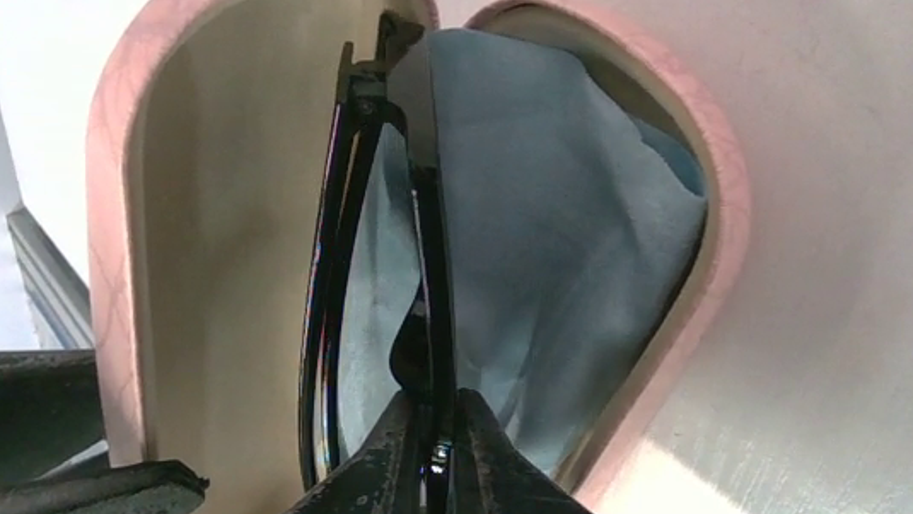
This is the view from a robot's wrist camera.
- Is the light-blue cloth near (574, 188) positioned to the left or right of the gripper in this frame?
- right
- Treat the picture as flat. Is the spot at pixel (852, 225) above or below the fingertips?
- above
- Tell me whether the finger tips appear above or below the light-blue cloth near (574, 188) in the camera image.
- below
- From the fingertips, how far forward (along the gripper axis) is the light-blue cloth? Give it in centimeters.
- around 0.6 centimeters
